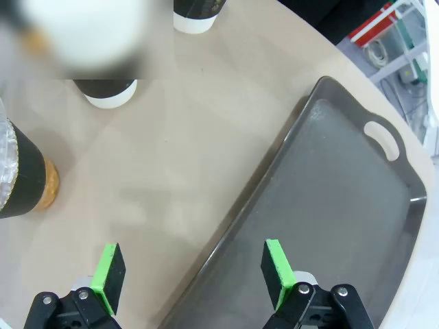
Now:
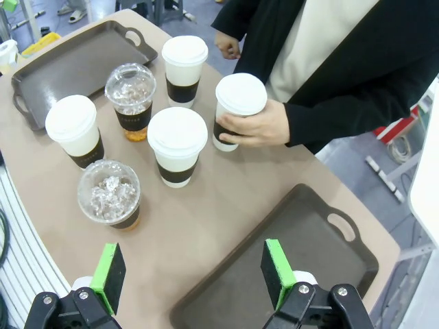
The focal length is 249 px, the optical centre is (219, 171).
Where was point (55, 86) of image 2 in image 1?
out of view
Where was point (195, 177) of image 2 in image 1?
[147, 83]
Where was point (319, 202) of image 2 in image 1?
[354, 105]
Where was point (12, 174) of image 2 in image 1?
out of view
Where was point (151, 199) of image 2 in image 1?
[73, 139]
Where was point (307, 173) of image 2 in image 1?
[325, 63]
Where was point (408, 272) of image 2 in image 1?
hidden
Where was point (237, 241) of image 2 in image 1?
[241, 185]
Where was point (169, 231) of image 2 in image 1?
[114, 191]
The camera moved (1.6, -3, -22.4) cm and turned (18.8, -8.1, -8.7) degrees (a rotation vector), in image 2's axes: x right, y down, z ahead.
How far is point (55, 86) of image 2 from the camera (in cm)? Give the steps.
In image 1: out of view, so can't triangulate
Depth by eye ~ 54.4 cm
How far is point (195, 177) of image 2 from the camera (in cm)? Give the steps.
In image 1: (147, 83)
Lens distortion: too large to triangulate
Depth by eye ~ 50.6 cm
